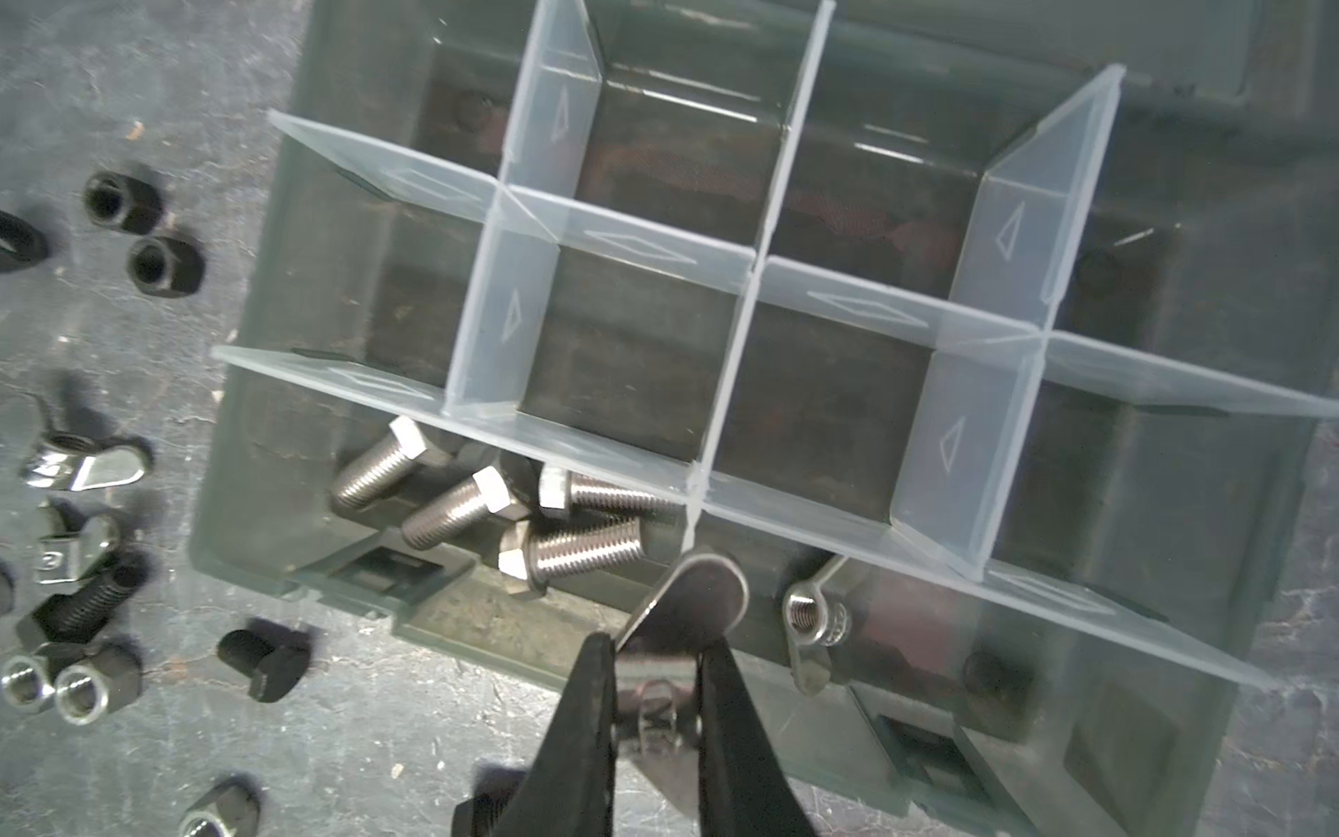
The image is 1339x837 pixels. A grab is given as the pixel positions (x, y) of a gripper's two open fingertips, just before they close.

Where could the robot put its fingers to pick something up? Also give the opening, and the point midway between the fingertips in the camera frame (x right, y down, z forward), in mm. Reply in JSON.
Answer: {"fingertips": [[172, 352], [177, 189]], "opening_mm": 64, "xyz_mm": [-203, -51, 196]}

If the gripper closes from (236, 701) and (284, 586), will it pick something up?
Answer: Yes

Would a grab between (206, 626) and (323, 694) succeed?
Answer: Yes

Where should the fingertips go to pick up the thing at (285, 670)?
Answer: [[213, 642], [323, 658]]

